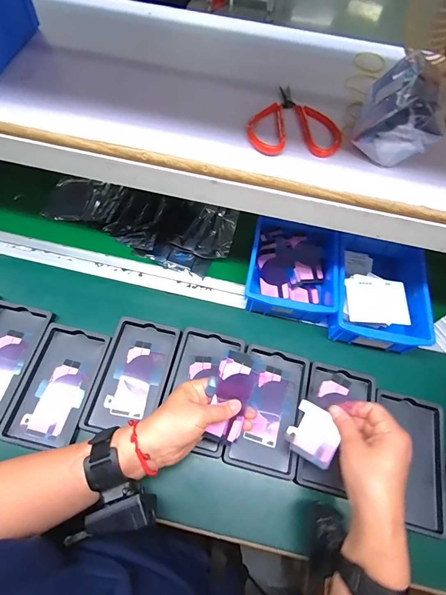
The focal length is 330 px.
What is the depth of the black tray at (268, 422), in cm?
45.2
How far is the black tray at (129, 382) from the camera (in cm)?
45.9
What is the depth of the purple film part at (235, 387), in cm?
39.4
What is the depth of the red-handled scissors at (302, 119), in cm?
37.4
